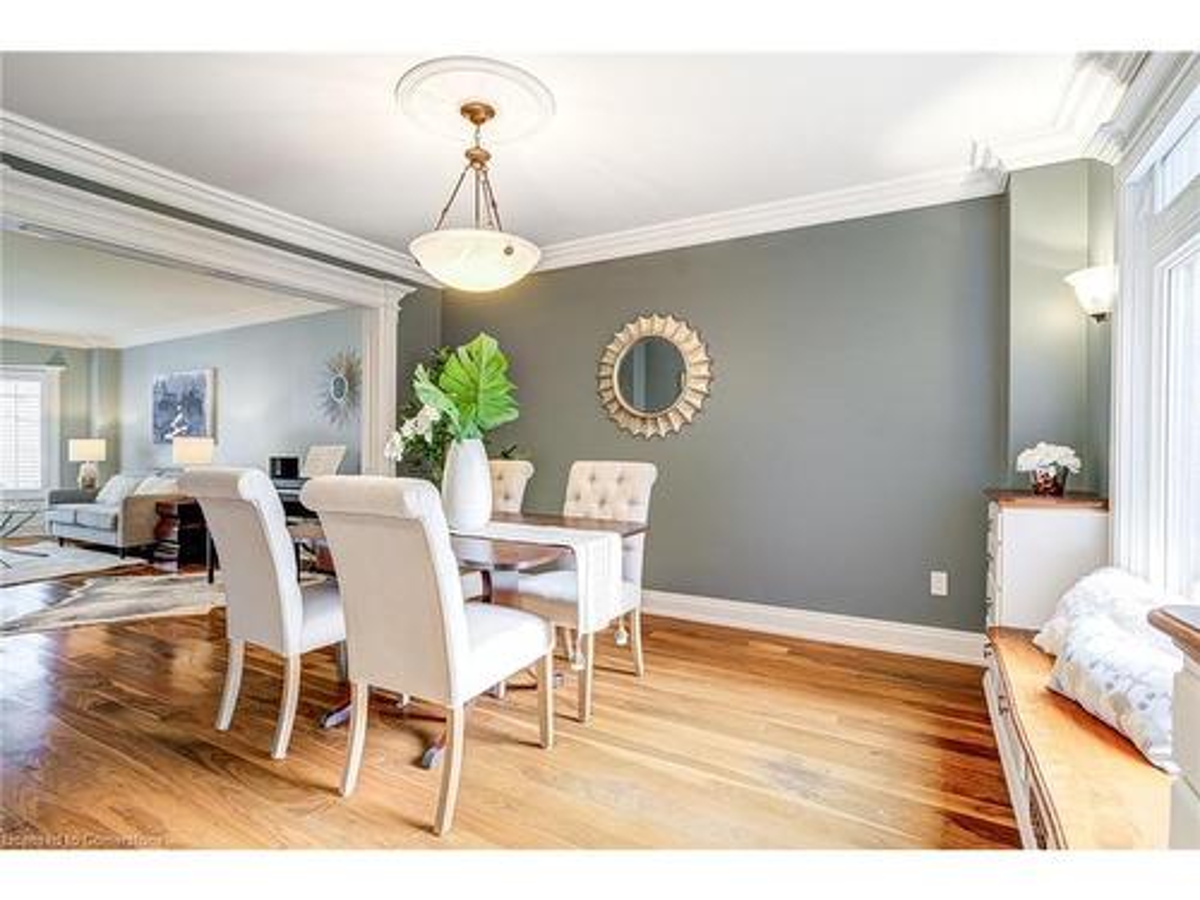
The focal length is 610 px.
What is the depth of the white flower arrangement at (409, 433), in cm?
238.1
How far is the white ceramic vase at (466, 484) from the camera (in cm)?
250.0
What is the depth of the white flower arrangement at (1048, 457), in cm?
242.6
